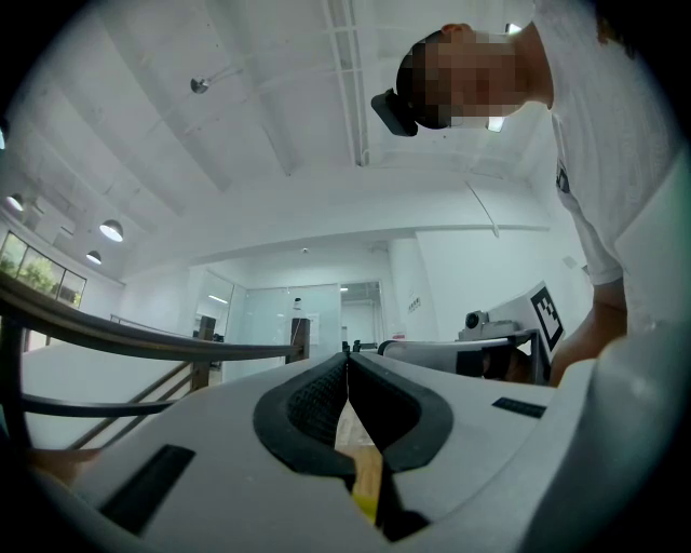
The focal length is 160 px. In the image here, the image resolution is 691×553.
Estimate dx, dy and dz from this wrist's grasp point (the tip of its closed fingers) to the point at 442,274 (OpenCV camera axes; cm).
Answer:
(104.8, -5.2, 154.9)

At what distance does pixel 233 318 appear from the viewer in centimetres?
381.0

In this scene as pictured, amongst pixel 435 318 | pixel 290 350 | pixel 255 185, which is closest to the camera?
pixel 290 350

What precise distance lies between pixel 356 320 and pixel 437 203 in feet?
13.338

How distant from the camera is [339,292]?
13.104 feet

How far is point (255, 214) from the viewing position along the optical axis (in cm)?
234.1

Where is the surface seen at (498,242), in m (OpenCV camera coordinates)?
(2.019, -0.431, 1.697)

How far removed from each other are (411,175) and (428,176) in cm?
26.3

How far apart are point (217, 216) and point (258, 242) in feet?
4.671

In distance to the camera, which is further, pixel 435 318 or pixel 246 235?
pixel 246 235

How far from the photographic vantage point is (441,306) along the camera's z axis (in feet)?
5.078

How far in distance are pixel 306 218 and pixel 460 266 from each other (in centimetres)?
203.9

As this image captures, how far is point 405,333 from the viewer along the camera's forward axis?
291.0cm

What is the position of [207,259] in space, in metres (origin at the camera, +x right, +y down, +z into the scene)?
(-2.408, -0.260, 2.334)

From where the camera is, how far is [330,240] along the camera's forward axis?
6.824 ft

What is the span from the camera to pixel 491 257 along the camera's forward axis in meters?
1.642

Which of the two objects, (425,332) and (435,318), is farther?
(425,332)

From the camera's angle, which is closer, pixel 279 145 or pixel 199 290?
pixel 279 145

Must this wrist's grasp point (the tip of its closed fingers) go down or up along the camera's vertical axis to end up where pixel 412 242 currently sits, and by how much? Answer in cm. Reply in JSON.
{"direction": "up", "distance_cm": 48.5}

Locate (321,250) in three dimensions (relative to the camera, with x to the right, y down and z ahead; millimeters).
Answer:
(-698, -680, 4421)

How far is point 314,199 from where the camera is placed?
88.87 inches

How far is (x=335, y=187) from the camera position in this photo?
2.298 m

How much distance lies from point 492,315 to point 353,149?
2.818m

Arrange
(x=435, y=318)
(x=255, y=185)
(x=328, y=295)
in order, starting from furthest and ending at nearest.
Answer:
(x=328, y=295) > (x=255, y=185) > (x=435, y=318)

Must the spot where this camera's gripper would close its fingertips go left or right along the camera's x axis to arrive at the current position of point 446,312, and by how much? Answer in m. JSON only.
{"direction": "right", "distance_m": 1.023}

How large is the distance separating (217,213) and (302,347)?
2.984 m

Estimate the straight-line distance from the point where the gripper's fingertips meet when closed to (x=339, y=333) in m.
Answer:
3.765
